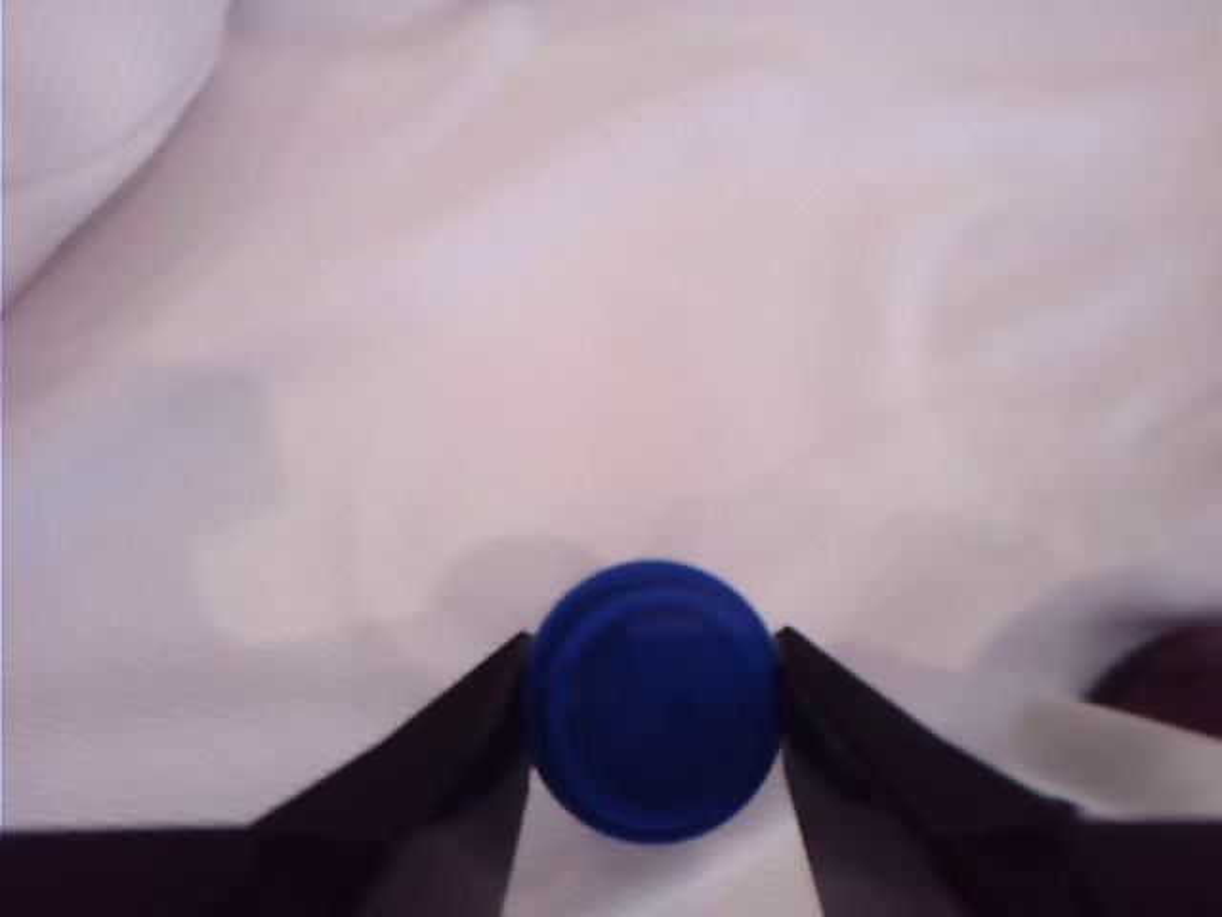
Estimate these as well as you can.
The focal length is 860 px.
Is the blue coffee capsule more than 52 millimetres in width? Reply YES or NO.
NO
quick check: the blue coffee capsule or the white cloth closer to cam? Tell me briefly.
The blue coffee capsule is nearer.
